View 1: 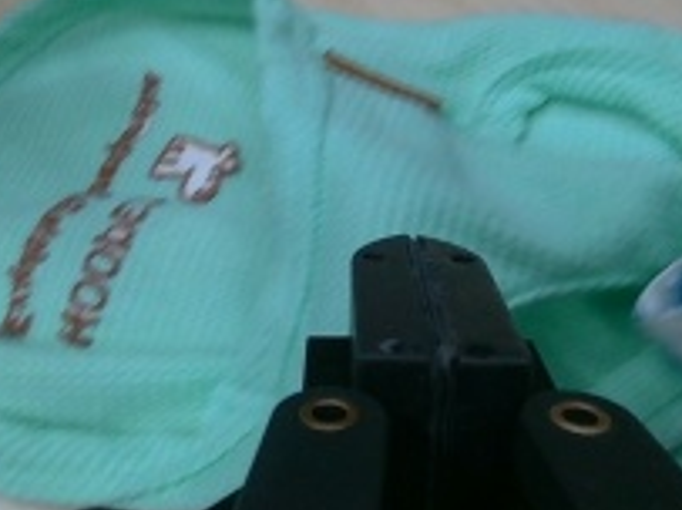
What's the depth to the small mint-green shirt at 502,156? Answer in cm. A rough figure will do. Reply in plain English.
18 centimeters from the camera.
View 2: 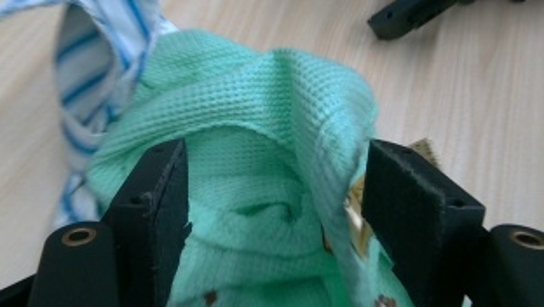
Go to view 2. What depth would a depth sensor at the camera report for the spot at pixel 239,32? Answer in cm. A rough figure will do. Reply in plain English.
Somewhere near 21 centimeters.
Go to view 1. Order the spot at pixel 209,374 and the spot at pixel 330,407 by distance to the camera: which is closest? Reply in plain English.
The spot at pixel 330,407.
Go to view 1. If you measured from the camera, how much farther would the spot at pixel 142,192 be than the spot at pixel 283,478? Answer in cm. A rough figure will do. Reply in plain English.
by 13 centimeters
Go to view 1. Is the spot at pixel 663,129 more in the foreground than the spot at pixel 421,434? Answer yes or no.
No
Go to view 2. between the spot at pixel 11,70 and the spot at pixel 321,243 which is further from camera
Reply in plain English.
My answer is the spot at pixel 11,70.
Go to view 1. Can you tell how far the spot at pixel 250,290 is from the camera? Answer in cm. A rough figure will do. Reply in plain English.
Roughly 17 centimeters from the viewpoint.
